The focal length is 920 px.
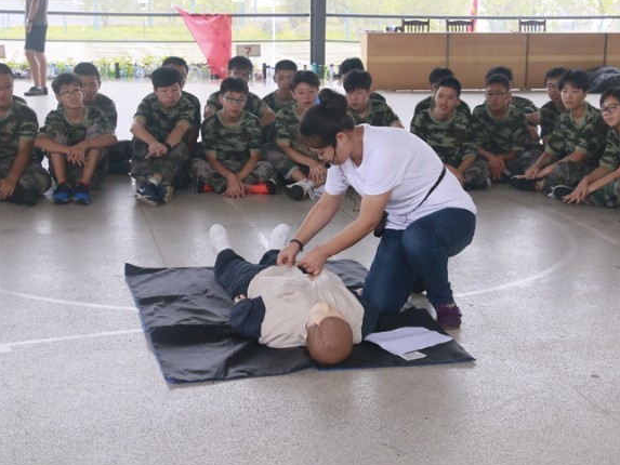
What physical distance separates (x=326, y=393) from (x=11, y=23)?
15.2 metres

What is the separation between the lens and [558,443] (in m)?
2.91

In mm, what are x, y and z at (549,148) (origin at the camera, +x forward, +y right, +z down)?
(6767, 1776, -623)

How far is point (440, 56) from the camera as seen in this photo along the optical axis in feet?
46.2

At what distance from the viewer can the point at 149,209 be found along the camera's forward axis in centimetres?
613

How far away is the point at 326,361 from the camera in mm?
3464

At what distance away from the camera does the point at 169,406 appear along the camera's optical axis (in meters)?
3.18

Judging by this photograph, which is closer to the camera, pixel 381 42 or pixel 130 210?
pixel 130 210

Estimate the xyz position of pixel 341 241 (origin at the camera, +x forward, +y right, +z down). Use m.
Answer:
(3.65, 0.13, 0.04)

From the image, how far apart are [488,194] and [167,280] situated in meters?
3.01

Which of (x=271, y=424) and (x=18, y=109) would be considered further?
(x=18, y=109)

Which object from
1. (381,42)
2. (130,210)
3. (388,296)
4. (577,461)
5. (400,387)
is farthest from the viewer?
(381,42)

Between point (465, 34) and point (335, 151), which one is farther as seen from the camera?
point (465, 34)

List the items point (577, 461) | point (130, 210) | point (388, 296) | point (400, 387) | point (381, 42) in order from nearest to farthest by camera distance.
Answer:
1. point (577, 461)
2. point (400, 387)
3. point (388, 296)
4. point (130, 210)
5. point (381, 42)

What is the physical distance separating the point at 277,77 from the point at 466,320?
11.8ft

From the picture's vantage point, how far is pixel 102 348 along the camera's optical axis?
368 centimetres

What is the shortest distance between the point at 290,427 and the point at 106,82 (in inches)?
456

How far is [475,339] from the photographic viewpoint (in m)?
3.83

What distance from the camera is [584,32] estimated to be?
14.4 metres

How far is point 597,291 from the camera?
4.46 meters

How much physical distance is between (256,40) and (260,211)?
11299mm

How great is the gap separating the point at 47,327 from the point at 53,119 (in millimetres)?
2906

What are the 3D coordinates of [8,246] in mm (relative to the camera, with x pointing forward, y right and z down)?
(5174, -1693, 76)
